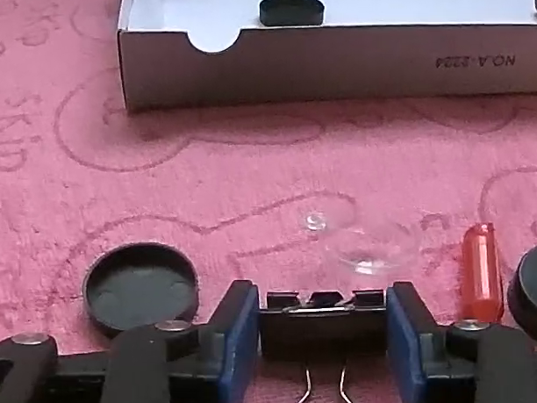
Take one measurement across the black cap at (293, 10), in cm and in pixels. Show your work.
Real size: about 3.4 cm
Edges: (259, 10), (324, 10)
Size in the image = 324 - 259 = 65 px
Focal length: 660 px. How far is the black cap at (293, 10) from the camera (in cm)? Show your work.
Depth = focal length * real size / size in the image = 660 * 3.4 / 65 = 34.5 cm
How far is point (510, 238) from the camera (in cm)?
21.5
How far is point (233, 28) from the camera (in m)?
0.328
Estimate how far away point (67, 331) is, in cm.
17.2
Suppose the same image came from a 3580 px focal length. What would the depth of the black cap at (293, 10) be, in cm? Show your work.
Depth = focal length * real size / size in the image = 3580 * 3.4 / 65 = 187.3 cm
